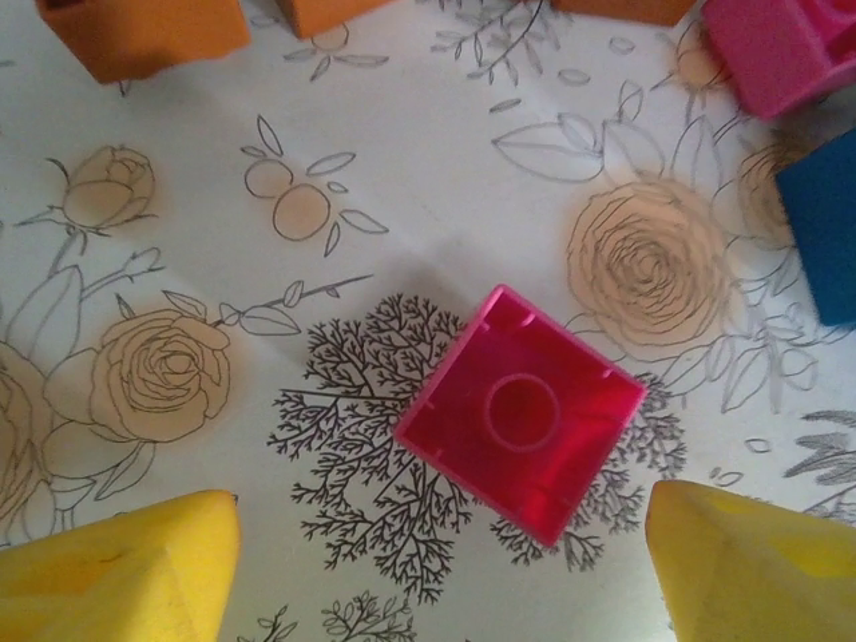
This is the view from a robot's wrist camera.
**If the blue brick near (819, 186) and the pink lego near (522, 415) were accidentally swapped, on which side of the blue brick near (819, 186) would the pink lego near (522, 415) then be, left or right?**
right

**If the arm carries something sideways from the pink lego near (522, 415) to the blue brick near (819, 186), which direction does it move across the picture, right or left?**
right

